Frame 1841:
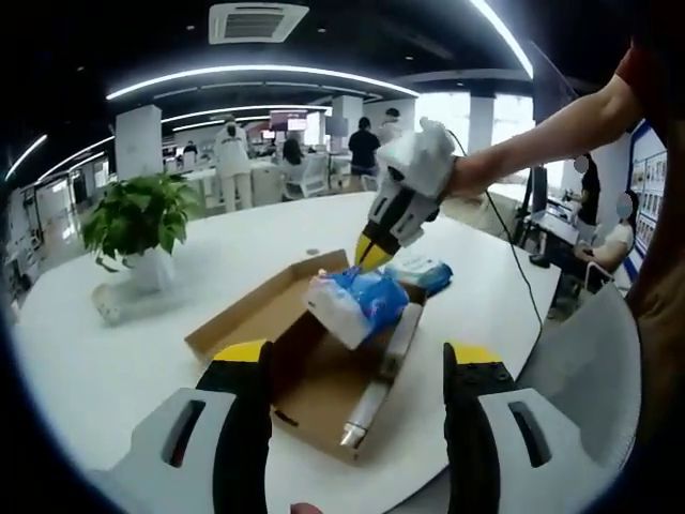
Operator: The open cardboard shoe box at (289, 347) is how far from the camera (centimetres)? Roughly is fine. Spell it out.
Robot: twenty-nine centimetres
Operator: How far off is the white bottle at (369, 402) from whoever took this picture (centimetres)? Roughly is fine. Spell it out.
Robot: twenty-four centimetres
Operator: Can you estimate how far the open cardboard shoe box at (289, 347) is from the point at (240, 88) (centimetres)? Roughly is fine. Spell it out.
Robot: six hundred nine centimetres
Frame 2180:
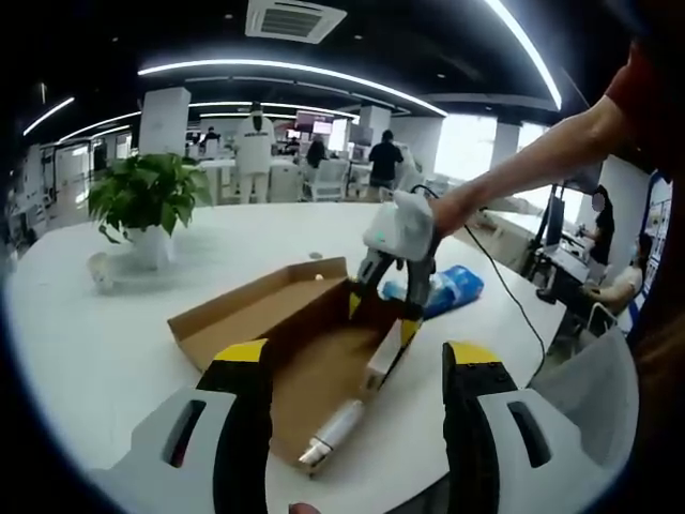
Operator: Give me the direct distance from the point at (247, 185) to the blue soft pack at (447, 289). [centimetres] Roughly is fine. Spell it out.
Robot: two hundred seventy-three centimetres
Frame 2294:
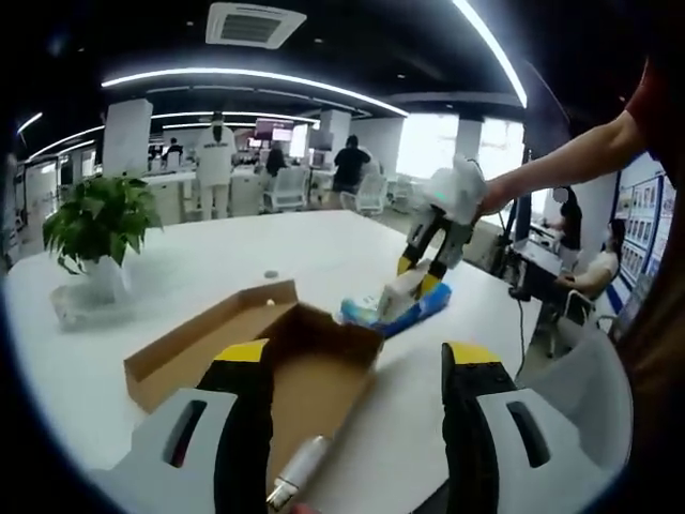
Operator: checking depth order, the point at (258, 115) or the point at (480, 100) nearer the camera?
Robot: the point at (480, 100)
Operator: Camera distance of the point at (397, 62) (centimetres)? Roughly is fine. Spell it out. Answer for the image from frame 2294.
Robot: three hundred one centimetres
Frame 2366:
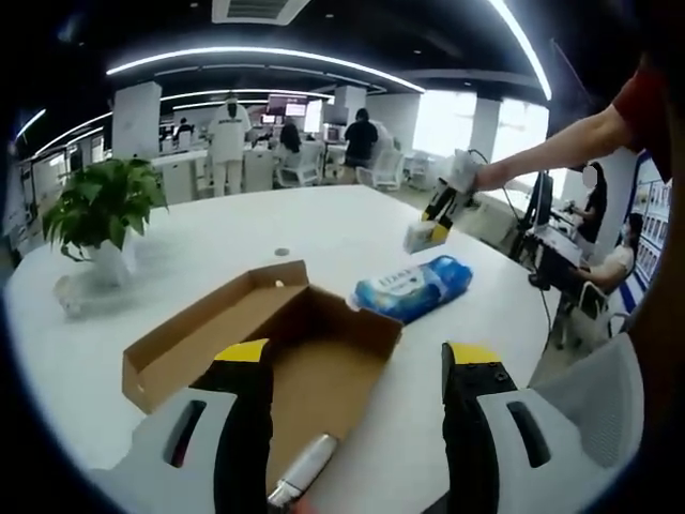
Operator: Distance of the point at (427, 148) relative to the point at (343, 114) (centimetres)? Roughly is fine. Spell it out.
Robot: two hundred sixty-eight centimetres
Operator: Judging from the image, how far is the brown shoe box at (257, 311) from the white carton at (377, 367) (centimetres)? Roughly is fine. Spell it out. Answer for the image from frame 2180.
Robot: twenty-two centimetres
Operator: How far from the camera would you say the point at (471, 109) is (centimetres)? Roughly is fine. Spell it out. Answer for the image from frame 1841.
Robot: four hundred eight centimetres
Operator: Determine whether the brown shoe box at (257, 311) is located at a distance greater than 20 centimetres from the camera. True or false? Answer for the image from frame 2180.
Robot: true
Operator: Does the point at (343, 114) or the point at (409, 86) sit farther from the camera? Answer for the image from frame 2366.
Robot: the point at (409, 86)
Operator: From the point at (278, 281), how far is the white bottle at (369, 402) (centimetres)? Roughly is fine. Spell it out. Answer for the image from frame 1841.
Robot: thirty-one centimetres
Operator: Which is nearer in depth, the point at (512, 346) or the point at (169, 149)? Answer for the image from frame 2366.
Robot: the point at (512, 346)
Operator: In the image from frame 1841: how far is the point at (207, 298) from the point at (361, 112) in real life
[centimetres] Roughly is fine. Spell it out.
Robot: seven hundred thirty-eight centimetres
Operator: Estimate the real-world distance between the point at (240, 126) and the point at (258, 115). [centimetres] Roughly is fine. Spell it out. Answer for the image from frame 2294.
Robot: sixty-two centimetres
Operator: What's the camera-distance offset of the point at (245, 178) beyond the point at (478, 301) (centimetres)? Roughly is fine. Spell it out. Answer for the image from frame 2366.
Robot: two hundred twenty-four centimetres
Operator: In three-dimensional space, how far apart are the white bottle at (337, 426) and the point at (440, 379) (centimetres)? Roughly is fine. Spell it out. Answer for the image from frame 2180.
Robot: nineteen centimetres
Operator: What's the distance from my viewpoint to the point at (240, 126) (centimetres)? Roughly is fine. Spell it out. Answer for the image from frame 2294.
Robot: five hundred twenty-two centimetres
